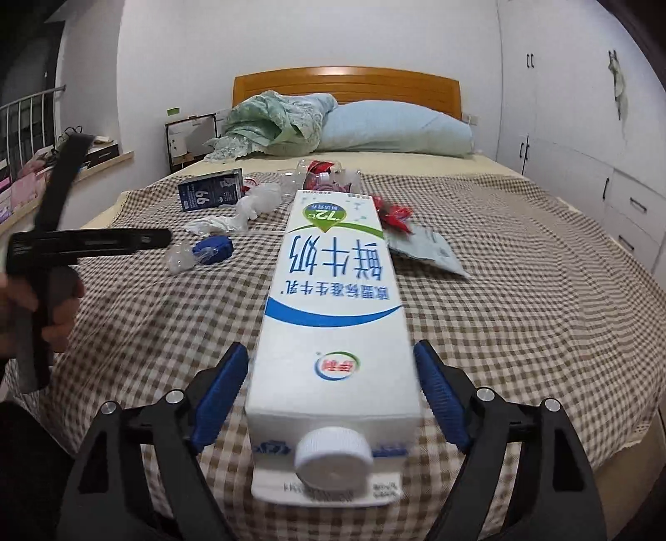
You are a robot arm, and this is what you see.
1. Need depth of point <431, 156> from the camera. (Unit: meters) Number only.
1.134
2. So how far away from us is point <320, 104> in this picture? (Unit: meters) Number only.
1.032
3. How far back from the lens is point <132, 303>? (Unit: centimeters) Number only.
22.4
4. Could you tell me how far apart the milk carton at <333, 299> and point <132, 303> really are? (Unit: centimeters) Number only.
25.1
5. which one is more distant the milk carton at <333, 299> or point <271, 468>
milk carton at <333, 299>
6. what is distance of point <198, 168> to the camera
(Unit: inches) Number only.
40.0
